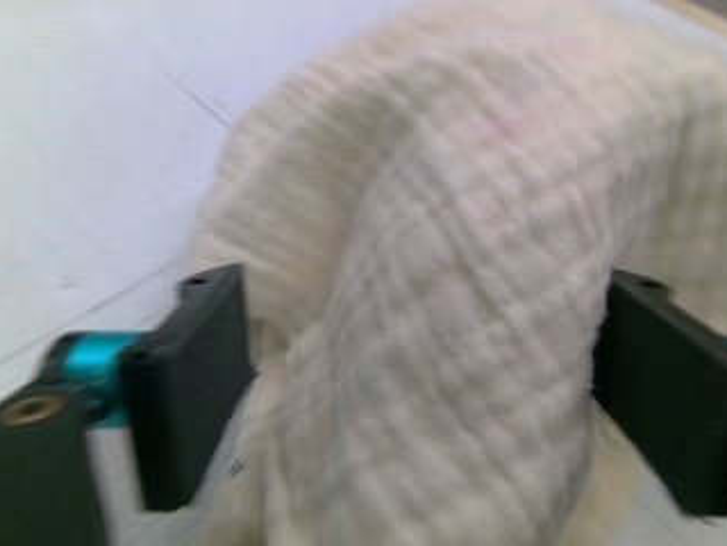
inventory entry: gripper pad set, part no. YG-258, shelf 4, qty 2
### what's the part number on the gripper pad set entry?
YG-258

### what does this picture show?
it's a blurry close-up of a pale, textured cloth bunched up between the black fingers of a gripper.

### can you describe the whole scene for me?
a crumpled cream cloth with a crinkly, grid-like texture sits between two dark gripper fingers on a whitish surface. there's a shiny teal part on the left side of the gripper. the picture is a bit blurry.

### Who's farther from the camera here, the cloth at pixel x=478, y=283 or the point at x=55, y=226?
the point at x=55, y=226

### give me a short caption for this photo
cream cloth between gripper fingers

